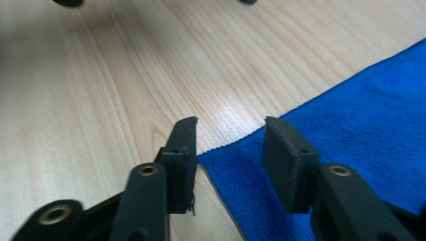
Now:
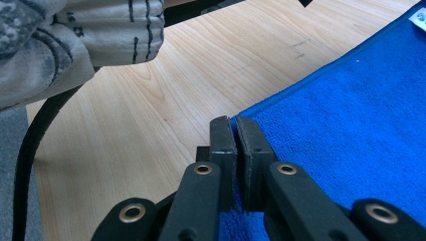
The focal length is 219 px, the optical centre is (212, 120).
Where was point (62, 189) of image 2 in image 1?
out of view
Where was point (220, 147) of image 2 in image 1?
on the gripper
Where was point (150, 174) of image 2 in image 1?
[59, 84]
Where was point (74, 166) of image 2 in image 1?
out of view
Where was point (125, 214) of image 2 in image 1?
on the gripper
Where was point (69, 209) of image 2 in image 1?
out of view
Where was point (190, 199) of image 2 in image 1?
on the gripper
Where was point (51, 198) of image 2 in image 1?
out of view
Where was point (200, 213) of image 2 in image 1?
on the gripper
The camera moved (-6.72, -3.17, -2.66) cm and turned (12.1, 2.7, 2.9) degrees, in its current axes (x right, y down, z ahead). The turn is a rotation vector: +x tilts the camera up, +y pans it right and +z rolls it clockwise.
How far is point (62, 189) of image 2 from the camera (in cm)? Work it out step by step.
Match in image 1: out of view, so can't triangulate
Depth ~ 17.4 cm
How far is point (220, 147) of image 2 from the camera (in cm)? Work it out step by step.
Match in image 1: it moves with the camera, so can't triangulate
Depth ~ 7.9 cm
